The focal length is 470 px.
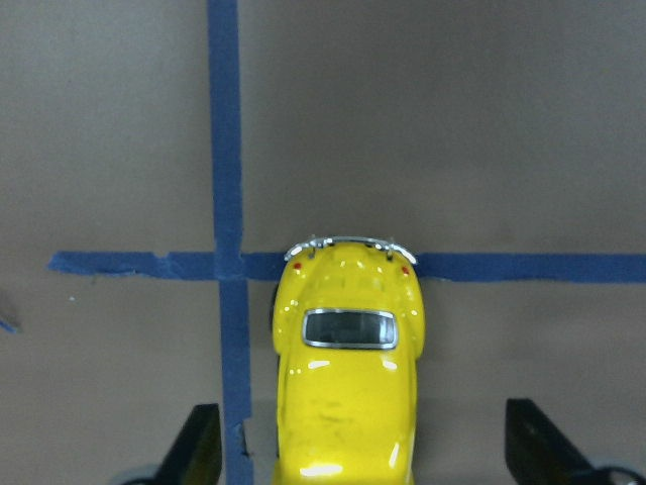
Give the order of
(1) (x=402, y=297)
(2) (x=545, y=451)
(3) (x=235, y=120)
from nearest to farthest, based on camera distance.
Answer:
1. (2) (x=545, y=451)
2. (1) (x=402, y=297)
3. (3) (x=235, y=120)

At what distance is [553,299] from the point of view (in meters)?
0.159

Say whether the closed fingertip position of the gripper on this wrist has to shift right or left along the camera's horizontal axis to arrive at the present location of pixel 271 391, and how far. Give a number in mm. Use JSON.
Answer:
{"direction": "left", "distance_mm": 32}

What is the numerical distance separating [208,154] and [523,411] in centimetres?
12.5

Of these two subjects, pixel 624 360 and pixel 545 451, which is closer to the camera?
pixel 545 451

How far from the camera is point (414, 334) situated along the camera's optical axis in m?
0.138

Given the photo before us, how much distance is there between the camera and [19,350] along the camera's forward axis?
6.66 inches

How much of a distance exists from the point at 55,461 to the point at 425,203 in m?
0.166

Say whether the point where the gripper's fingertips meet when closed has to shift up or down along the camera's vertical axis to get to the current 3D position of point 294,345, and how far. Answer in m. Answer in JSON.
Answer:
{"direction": "up", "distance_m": 0.030}

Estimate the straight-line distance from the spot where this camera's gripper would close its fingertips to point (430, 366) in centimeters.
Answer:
2.9

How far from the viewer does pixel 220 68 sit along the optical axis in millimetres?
155

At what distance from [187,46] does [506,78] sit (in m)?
0.106

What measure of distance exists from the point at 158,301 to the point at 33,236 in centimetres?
5.0

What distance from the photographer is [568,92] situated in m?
0.152

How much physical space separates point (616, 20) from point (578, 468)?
13.4cm

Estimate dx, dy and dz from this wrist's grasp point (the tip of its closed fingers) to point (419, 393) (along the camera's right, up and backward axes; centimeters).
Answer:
(2.1, 0.6, -0.5)

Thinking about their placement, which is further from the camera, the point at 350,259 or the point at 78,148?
the point at 78,148

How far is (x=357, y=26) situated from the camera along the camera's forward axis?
15.2 cm

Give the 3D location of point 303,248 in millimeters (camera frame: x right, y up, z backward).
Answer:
(-8, -3, -152)

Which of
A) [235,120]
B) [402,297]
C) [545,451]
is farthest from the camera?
[235,120]

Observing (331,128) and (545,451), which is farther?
(331,128)

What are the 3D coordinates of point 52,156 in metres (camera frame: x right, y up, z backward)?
(-0.096, 0.029, -0.161)

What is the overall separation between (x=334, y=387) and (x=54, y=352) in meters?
0.110

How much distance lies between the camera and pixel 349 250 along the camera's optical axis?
0.468 feet

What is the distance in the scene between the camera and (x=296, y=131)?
0.514ft

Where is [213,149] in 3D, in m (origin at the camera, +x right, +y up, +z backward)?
(-0.039, 0.031, -0.158)

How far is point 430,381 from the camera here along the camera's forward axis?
6.45 inches
